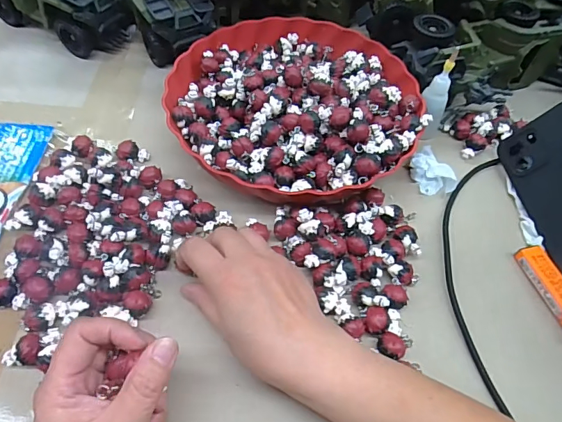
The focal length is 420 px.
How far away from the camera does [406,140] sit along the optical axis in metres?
0.376

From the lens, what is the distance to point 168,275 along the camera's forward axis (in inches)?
13.46

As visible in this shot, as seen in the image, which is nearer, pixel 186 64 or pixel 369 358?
pixel 369 358

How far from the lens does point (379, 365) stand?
0.851 feet

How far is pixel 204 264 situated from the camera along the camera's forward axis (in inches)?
11.03

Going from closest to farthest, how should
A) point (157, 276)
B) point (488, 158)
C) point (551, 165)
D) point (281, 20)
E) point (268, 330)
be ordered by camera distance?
1. point (268, 330)
2. point (157, 276)
3. point (551, 165)
4. point (488, 158)
5. point (281, 20)

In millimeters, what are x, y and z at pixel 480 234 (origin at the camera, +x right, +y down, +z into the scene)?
(180, 21, 378)

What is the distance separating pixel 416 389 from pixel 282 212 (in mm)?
177

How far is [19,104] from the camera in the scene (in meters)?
0.449

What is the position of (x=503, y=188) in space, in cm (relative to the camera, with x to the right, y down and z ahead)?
(22.0, -2.2, 41.4)

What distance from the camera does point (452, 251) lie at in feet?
1.162

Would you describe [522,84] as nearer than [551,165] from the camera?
No

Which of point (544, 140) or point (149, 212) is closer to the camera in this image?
point (149, 212)

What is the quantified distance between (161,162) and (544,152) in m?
0.363

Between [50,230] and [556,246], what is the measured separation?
43.2 centimetres

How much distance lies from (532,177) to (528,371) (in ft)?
0.597

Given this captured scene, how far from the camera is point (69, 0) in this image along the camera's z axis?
1.458 feet

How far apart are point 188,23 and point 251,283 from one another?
1.050 feet

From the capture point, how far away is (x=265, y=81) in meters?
0.410

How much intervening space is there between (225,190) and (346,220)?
0.124 metres

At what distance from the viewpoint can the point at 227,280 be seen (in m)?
0.271

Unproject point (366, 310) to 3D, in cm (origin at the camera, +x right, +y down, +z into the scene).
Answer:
(6.5, 7.5, 31.8)

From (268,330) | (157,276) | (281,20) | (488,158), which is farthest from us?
(281,20)
